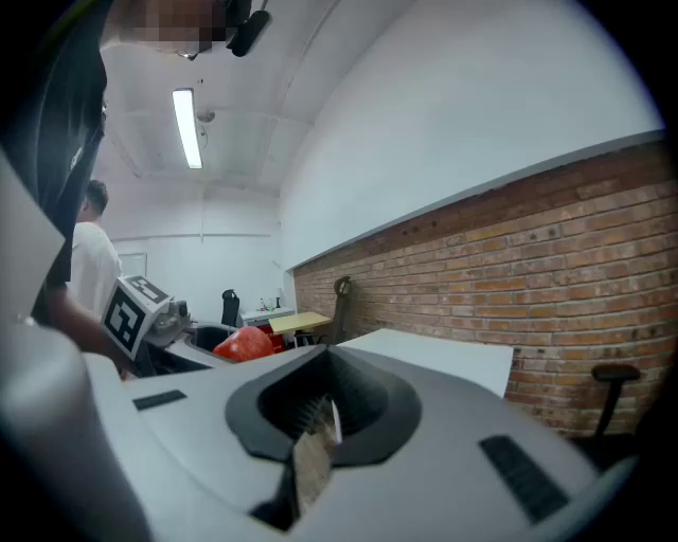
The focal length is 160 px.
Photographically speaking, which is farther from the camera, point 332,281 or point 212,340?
point 332,281

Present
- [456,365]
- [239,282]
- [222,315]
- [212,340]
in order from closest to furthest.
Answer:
[212,340] < [456,365] < [222,315] < [239,282]

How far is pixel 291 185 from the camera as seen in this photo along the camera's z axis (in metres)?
2.295

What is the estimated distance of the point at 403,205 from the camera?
0.765 metres

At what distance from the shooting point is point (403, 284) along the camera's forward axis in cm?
94.1

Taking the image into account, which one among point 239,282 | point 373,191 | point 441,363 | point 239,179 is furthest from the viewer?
point 239,179

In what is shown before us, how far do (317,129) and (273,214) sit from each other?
67.52 inches

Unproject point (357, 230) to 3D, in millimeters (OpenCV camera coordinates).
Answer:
(147, -271, 1084)

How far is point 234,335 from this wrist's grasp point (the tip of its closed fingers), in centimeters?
13.3

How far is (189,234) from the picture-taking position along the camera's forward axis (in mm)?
2008

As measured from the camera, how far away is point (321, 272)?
1824 millimetres

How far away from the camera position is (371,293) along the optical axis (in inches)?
46.17

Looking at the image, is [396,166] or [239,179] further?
[239,179]

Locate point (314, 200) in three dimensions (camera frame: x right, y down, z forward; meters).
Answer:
(-0.236, -0.741, 1.639)

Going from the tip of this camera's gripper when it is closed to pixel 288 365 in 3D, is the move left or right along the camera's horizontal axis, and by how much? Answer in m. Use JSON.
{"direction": "left", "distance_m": 0.019}

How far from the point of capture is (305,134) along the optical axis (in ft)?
5.953

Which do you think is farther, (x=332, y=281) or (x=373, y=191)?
(x=332, y=281)

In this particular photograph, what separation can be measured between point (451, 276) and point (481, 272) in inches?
5.68

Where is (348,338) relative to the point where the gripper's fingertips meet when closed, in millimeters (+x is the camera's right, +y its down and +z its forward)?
(116, 582, 1305)

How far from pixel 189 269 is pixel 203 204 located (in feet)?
3.723

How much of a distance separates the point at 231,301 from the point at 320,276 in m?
1.352

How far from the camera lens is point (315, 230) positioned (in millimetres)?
1639

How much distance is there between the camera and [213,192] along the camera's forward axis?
230.3 centimetres

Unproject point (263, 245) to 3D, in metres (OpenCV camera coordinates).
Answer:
(-1.264, -0.425, 2.634)

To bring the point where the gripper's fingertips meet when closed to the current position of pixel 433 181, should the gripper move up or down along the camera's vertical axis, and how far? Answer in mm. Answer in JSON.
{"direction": "up", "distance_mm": 453}

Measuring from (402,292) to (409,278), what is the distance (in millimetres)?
102

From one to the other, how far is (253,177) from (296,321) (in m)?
2.666
